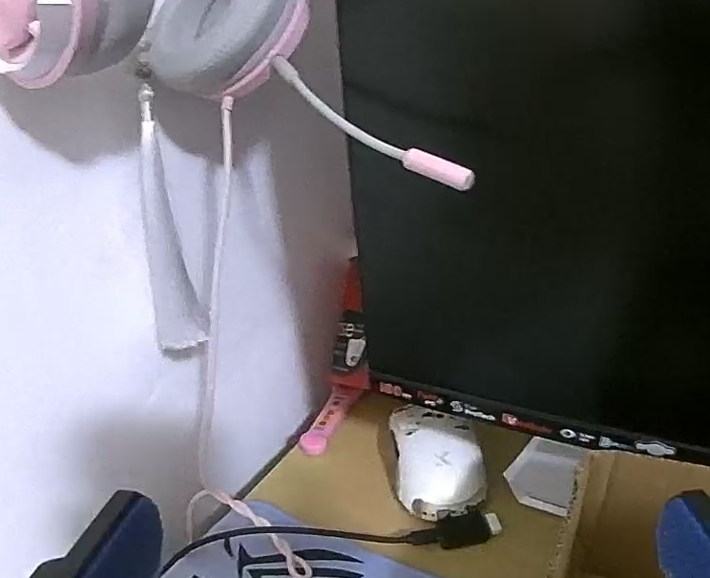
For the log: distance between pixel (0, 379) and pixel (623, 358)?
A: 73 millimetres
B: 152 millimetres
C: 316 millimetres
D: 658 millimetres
C: 316 millimetres

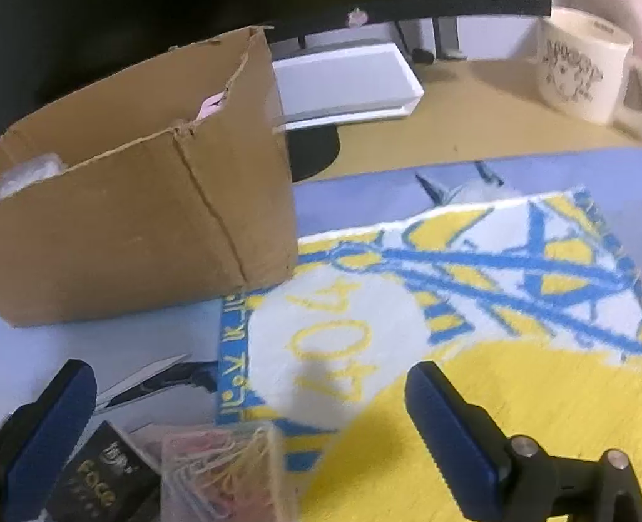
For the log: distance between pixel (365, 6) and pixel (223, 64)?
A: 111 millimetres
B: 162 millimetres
A: 111 millimetres

